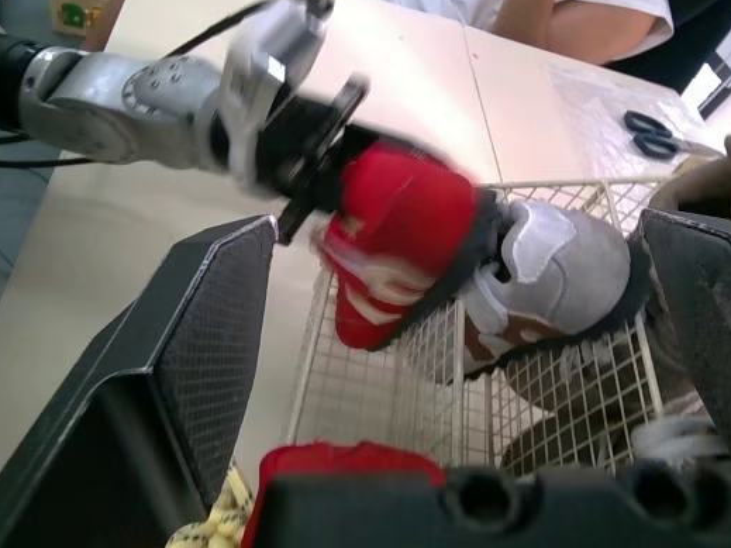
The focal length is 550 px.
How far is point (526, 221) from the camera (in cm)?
23.6
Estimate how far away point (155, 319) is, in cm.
6.6
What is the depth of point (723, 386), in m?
0.078
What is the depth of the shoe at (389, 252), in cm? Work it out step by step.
Real span ≈ 6.7 cm
Opposite edges: (326, 230), (468, 280)
Span in the image = √((468 - 326)² + (280 - 230)²) = 151 px
Depth = focal length × real span / span in the image = 550 × 6.7 / 151 = 24.4 cm
